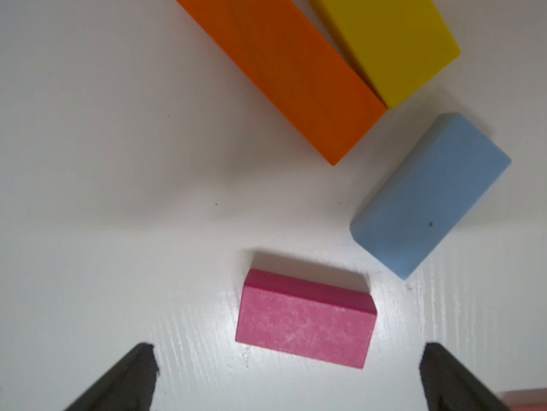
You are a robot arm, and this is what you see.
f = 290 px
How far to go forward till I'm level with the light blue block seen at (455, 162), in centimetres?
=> 5.0
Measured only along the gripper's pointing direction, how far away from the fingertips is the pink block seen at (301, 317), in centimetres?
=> 3.1
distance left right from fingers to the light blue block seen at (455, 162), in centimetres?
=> right 7.0
